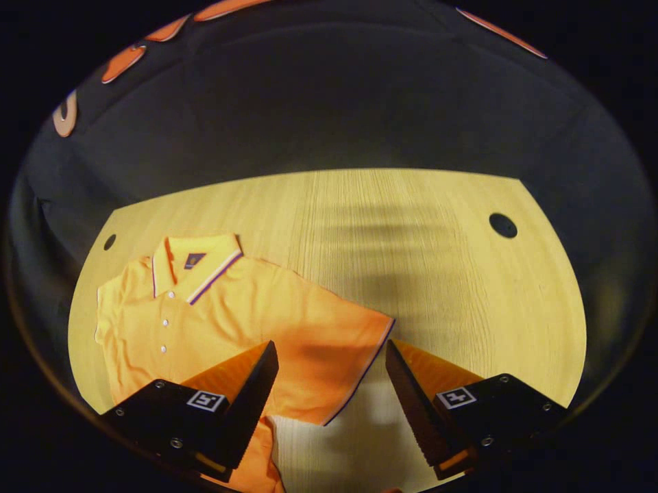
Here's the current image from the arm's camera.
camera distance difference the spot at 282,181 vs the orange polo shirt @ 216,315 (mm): 138
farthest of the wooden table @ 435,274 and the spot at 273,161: spot at 273,161
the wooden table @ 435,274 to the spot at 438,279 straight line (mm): 7
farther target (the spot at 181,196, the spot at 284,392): spot at 181,196
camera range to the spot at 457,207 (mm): 275
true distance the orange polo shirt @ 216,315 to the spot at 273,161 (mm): 282
